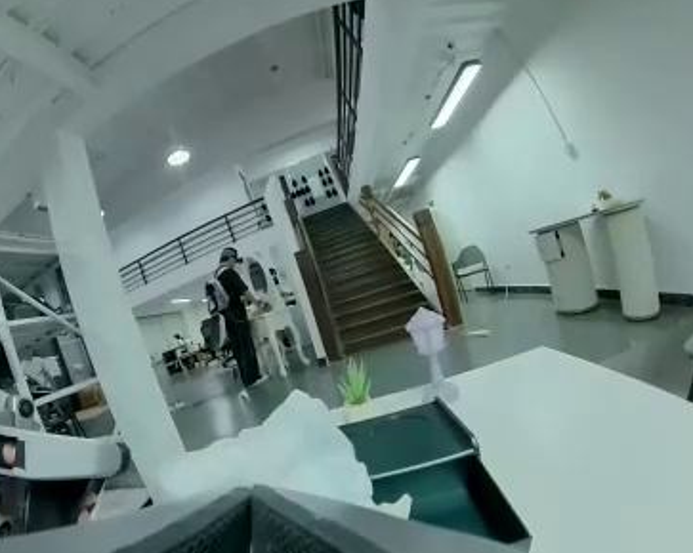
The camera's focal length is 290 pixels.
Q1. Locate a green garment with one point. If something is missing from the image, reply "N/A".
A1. N/A

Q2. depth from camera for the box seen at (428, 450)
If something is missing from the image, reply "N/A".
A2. ~30.0 centimeters

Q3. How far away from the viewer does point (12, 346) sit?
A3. ~68.9 centimeters

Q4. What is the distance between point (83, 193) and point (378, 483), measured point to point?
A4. ~201.0 centimeters

